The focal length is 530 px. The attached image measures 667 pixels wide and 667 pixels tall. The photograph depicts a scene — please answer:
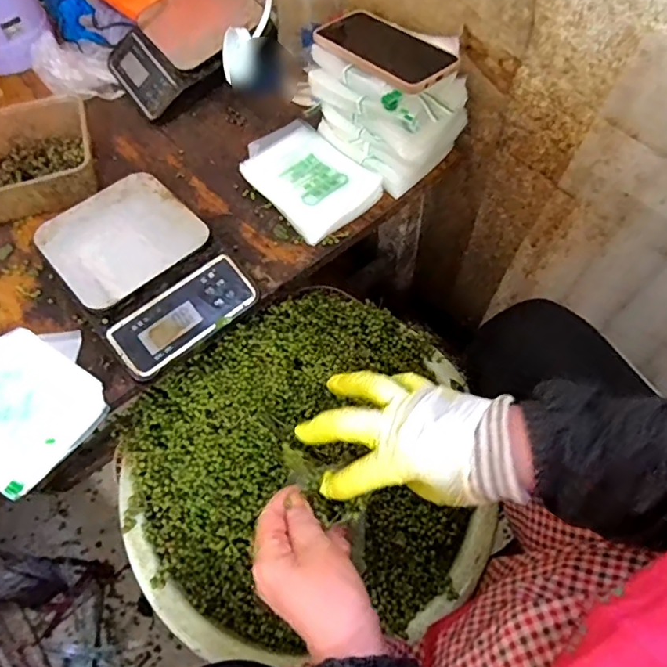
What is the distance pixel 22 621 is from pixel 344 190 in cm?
76.0

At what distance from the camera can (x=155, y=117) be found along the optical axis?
27.53 inches

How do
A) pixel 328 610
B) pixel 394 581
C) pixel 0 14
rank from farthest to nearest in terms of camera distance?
pixel 0 14, pixel 394 581, pixel 328 610

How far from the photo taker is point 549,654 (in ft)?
1.183

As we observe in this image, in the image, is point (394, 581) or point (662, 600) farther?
point (394, 581)

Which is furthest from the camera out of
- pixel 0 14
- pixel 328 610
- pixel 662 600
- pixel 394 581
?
pixel 0 14

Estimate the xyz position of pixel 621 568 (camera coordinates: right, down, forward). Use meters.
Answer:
(0.204, 0.166, 0.400)

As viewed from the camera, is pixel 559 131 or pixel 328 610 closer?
pixel 328 610

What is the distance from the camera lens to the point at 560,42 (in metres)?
0.498

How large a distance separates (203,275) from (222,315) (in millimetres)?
46

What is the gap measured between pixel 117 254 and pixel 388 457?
0.338 metres

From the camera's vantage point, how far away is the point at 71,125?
0.672m

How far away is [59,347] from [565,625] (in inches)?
18.68

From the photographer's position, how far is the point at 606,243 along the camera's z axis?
0.601 metres

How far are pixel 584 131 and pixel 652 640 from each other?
1.537 ft

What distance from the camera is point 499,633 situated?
37.8 cm

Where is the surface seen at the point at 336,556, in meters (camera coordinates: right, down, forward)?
(0.001, 0.152, 0.382)

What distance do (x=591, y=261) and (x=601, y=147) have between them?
14.6cm

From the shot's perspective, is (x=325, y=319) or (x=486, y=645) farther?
(x=325, y=319)

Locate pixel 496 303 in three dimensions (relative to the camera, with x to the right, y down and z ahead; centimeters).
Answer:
(23.7, -4.6, 78.0)

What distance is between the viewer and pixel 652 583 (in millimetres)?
286

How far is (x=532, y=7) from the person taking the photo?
49.3 centimetres

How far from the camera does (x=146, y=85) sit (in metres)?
0.703
